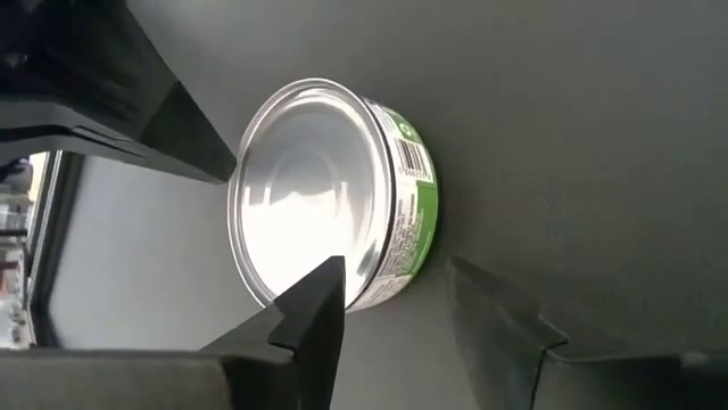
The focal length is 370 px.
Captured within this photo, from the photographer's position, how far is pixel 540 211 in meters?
0.111

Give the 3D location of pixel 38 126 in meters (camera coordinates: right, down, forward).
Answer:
(-0.106, -0.026, 0.117)

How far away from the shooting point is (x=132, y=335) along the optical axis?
0.307 meters

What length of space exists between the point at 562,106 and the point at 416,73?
2.15 inches

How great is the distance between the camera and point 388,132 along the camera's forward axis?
11.5 cm

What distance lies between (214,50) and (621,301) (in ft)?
0.824

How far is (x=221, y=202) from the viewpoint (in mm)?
225

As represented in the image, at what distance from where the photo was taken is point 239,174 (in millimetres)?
151

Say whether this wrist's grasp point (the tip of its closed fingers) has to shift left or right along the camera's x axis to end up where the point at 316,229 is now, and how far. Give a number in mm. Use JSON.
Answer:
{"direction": "left", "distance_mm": 27}

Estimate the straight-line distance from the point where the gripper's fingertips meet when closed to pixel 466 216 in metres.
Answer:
0.033

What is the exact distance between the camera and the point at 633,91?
0.097 meters

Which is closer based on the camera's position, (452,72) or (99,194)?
(452,72)

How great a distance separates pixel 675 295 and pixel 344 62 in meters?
0.143

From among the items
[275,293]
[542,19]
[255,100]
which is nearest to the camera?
[542,19]

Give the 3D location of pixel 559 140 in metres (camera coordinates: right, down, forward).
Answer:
(0.057, -0.020, 0.108)

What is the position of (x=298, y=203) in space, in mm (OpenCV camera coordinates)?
(-24, -2, 132)

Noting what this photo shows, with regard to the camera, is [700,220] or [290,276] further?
[290,276]

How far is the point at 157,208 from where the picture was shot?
0.284 meters

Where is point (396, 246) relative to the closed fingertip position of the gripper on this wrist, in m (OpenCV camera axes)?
(-0.001, -0.007, 0.005)

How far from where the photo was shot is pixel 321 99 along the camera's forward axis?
125 mm

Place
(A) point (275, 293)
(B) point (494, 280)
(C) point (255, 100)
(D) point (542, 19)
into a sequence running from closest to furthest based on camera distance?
(B) point (494, 280), (D) point (542, 19), (A) point (275, 293), (C) point (255, 100)

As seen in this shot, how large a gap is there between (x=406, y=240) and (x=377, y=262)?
0.014m

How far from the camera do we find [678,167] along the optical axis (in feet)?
0.298

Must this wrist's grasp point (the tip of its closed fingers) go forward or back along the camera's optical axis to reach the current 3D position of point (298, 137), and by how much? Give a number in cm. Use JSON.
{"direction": "forward", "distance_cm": 2.3}

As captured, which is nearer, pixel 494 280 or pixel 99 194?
pixel 494 280

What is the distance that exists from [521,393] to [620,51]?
9.2cm

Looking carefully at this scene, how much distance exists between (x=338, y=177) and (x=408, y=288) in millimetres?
51
